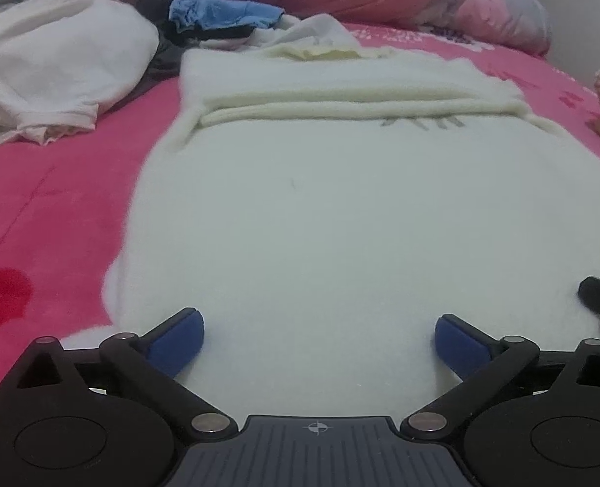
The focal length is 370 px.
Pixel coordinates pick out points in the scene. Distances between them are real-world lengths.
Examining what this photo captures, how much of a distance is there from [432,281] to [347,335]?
0.055m

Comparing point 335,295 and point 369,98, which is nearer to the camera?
point 335,295

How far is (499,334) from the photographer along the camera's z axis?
0.491 feet

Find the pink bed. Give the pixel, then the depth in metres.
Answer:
(24, 222), 0.208 metres

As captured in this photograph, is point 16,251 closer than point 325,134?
Yes

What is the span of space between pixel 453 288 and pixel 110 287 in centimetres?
17.6

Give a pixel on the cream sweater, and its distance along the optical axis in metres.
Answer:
(357,222), 0.208 metres

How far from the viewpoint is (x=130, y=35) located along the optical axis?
391 mm

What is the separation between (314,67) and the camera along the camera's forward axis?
395mm

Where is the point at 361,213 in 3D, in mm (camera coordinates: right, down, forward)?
(36, -17, 214)

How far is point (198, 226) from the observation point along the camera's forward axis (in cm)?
20.0

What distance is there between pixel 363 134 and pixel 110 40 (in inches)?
13.51

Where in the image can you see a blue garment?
(220, 14)

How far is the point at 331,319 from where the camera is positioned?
157 millimetres

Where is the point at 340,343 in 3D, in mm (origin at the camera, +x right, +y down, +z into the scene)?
(17, 41, 148)

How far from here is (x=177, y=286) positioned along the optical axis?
16.6cm

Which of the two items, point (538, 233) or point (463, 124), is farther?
point (463, 124)

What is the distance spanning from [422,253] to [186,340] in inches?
5.02

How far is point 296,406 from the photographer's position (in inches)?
5.00

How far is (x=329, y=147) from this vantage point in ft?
0.909
